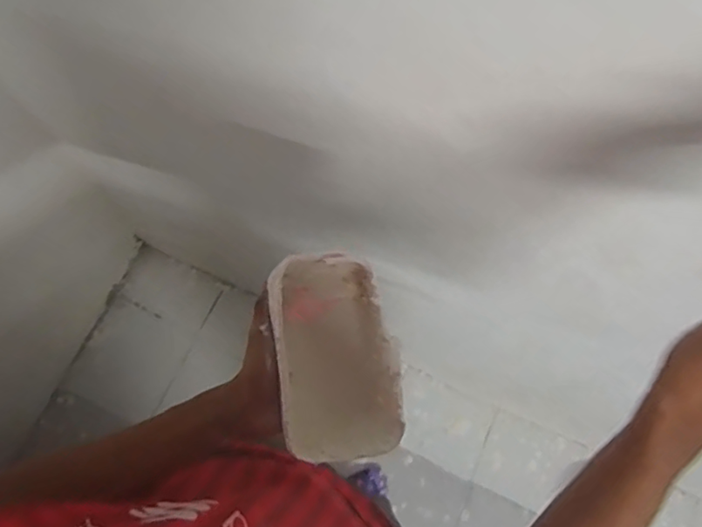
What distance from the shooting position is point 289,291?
56.2 cm

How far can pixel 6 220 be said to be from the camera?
46.32 inches

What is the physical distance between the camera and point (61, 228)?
1278 mm

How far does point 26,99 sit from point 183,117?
287mm

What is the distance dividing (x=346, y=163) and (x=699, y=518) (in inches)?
58.30

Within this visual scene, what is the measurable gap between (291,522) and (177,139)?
969mm

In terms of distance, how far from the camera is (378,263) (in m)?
0.87

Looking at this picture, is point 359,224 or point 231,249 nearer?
point 359,224

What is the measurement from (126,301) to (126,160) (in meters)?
0.50

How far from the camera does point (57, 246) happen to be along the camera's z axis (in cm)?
131.4

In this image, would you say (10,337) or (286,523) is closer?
(286,523)

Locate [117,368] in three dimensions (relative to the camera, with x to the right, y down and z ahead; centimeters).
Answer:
(-65.6, 29.5, 157.4)

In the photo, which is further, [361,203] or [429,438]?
[429,438]

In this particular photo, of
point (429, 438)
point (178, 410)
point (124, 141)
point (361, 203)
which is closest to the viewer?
point (178, 410)

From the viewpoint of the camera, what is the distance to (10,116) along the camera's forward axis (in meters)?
0.93

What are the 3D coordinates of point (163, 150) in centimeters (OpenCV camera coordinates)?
(-42.2, -25.5, 126.3)

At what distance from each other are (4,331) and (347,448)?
4.184 feet

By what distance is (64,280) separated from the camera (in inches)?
55.83

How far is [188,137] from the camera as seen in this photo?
125.1cm

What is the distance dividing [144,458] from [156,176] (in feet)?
3.11

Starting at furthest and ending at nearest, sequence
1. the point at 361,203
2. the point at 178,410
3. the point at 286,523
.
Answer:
the point at 361,203
the point at 178,410
the point at 286,523

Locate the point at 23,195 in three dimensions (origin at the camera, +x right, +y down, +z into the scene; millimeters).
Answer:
(-662, -138, 1133)

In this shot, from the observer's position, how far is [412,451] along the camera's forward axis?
1.58 metres
